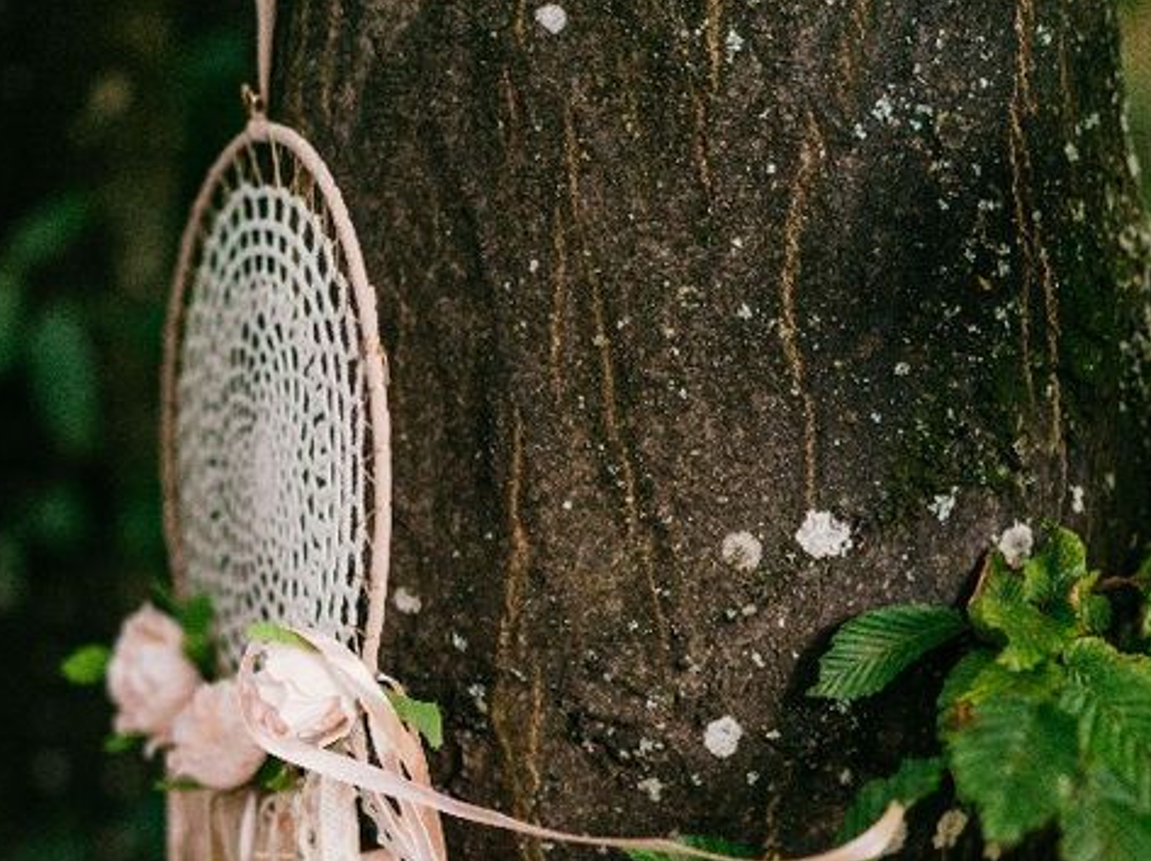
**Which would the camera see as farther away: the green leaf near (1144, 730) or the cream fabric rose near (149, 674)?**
The cream fabric rose is further.

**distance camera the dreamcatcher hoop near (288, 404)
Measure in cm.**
That's 89 cm.

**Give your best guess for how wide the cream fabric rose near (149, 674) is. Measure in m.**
roughly 0.04 m

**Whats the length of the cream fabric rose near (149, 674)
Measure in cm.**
I'd put the cream fabric rose near (149, 674) at 6 cm.

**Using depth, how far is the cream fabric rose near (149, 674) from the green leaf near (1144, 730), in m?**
It's about 0.44 m.

